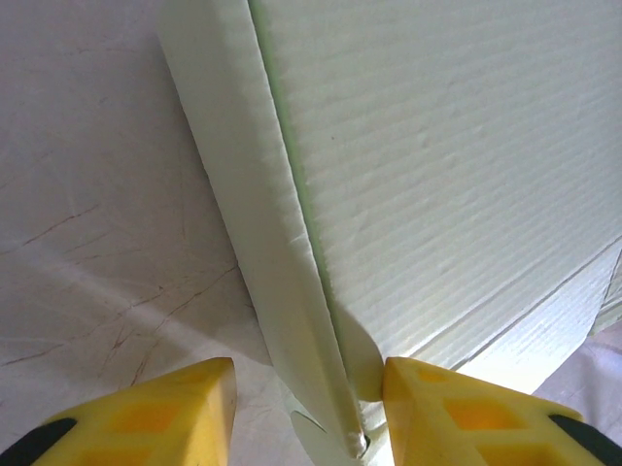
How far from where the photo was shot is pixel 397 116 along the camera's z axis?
0.079 meters

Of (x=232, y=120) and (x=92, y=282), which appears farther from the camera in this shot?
(x=92, y=282)

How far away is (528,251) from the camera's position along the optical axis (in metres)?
0.117

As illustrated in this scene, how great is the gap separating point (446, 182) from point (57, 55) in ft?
0.297

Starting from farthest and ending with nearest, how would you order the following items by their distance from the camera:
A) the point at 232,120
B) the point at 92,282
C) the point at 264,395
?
the point at 264,395 → the point at 92,282 → the point at 232,120

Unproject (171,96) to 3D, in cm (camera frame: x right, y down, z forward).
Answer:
(-3.3, -3.4, 9.3)

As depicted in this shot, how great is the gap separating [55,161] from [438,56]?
0.086m

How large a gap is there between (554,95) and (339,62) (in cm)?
7.6

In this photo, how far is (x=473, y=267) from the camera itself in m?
0.103

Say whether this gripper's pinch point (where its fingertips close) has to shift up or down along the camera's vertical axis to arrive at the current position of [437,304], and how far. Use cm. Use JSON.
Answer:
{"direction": "up", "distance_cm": 1.7}

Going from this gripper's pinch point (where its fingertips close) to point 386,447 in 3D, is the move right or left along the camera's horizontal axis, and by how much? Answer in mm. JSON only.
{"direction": "right", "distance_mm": 20}

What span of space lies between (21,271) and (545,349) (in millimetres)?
168

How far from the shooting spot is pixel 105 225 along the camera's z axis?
0.089 meters

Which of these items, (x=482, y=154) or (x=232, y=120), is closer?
(x=232, y=120)

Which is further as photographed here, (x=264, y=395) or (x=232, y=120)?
(x=264, y=395)

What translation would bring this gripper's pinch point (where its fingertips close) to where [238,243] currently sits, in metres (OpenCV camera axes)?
(-0.018, -0.033, 0.004)

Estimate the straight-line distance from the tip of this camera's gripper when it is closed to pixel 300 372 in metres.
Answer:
0.003

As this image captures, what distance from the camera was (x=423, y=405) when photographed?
0.067m

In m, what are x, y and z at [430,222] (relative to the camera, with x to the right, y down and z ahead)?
(0.029, -0.003, 0.090)

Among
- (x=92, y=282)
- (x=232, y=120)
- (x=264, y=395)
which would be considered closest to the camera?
(x=232, y=120)

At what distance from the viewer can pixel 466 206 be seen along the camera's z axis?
0.096 metres

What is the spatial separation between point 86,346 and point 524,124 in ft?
0.413

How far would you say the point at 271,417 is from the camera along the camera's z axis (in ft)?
0.397

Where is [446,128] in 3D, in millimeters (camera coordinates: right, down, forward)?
(32, -24, 87)

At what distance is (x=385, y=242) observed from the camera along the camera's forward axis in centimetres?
8.3

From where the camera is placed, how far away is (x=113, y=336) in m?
0.093

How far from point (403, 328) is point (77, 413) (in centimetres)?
6.9
